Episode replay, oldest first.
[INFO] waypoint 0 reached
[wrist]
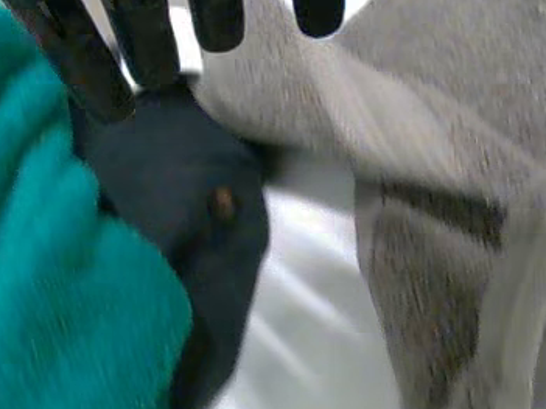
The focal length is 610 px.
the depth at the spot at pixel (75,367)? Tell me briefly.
Approximately 20.0cm.
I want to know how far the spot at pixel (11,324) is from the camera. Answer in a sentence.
The depth is 20.0cm.
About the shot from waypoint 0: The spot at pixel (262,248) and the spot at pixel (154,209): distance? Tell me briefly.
roughly 4.9cm
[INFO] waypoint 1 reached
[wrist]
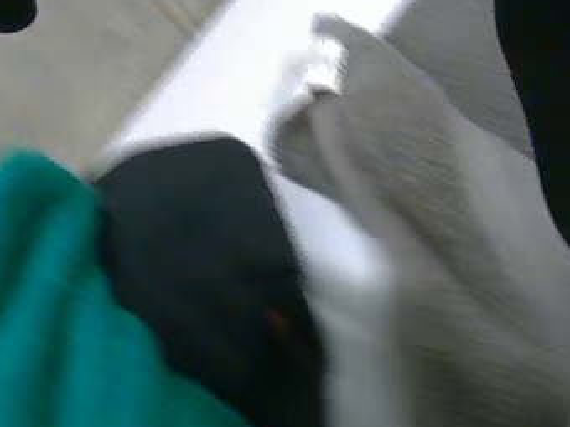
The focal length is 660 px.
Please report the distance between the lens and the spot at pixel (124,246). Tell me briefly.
Around 27.0cm.
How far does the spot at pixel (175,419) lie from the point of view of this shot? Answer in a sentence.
That's 20.9cm.
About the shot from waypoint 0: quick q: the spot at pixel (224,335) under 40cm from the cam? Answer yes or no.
Yes.
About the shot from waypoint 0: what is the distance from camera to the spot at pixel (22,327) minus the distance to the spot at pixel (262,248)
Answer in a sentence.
My estimate is -7.4cm.
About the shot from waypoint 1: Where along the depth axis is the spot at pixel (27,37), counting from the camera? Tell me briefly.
55.2cm, roughly.
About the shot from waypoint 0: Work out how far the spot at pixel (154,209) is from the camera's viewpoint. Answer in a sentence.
I'd estimate 26.7cm.
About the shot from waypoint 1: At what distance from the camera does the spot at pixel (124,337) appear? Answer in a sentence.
It's about 23.3cm away.
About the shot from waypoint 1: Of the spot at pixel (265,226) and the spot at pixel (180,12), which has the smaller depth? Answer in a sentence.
The spot at pixel (265,226) is closer.
